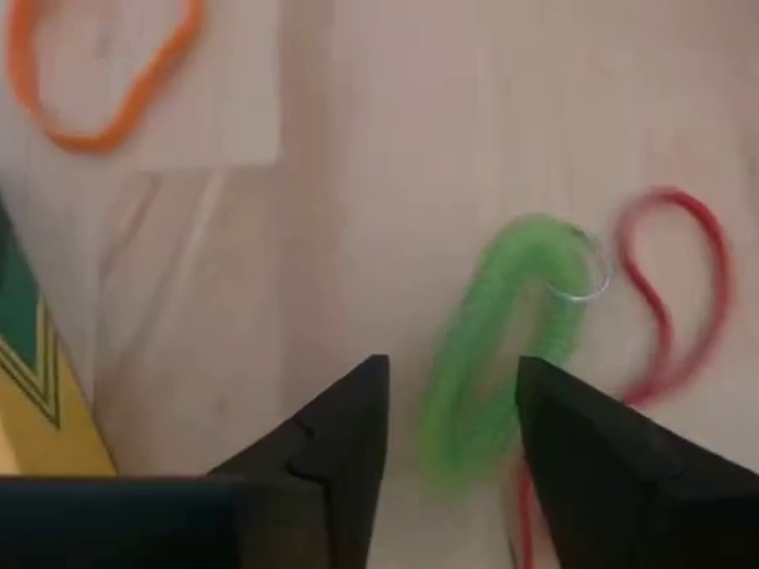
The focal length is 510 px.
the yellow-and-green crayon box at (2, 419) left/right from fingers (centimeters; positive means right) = -9
